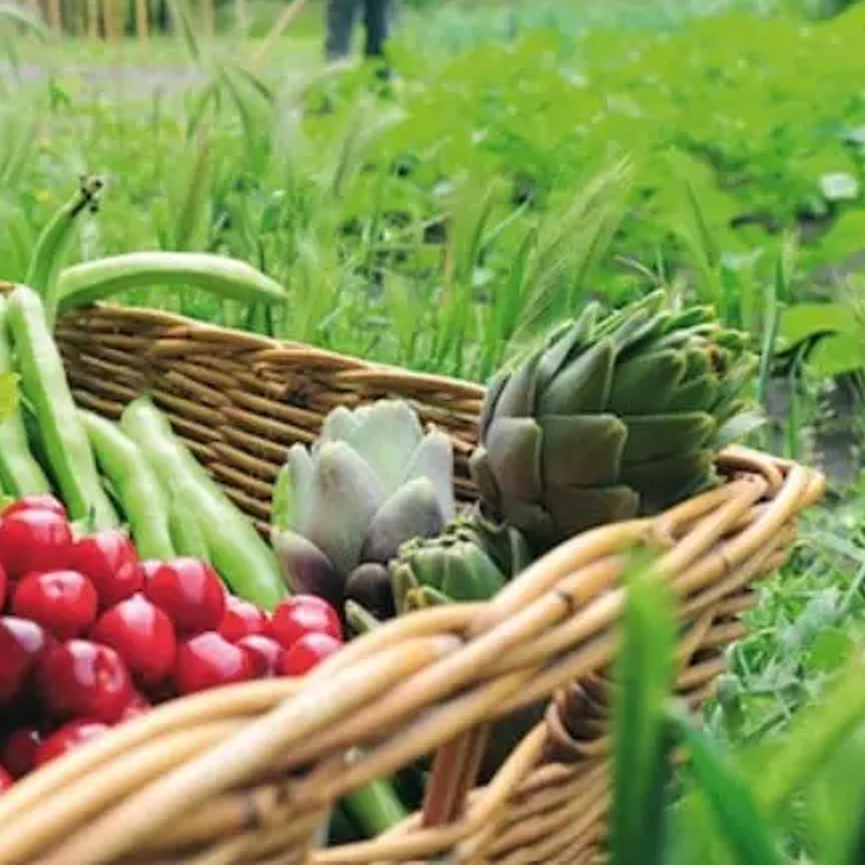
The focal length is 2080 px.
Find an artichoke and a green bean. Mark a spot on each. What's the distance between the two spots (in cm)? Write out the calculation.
Artichoke: pixel (612, 420), depth ≈ 62.1 cm
Green bean: pixel (56, 412), depth ≈ 80.0 cm
Difference in the image plane ≈ 17.2 cm
Depth difference = 80.0 - 62.1 = 17.9 cm
Total distance = √(difference in the image plane² + depth difference²) = √(17.2² + 17.9²) = 24.8 cm
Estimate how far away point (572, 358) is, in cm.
64.5
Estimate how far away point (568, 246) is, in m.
0.80
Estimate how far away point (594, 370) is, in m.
0.64
